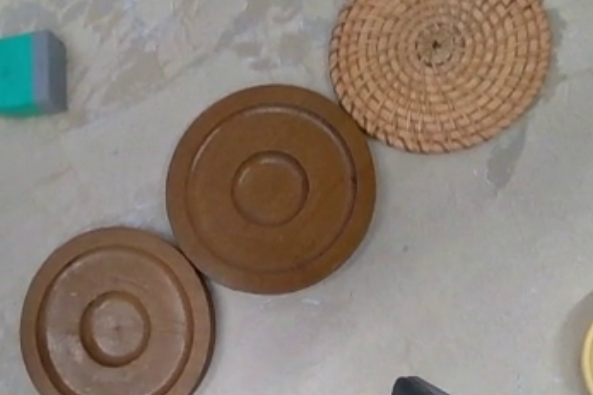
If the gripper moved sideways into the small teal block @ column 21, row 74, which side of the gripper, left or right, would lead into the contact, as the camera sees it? left
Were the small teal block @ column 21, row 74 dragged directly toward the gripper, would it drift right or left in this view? right
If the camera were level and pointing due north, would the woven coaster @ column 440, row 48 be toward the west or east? east
